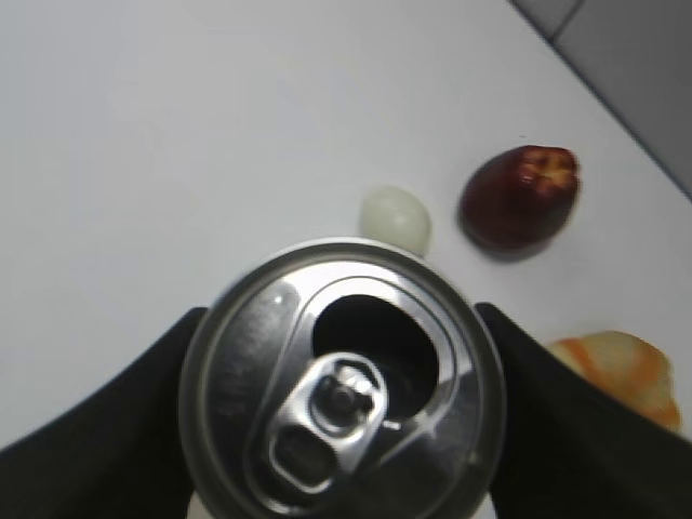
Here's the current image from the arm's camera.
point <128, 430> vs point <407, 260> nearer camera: Point <128, 430>
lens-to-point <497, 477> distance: 10.0 centimeters
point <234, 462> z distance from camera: 8.2 centimeters
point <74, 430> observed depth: 7.3 centimeters
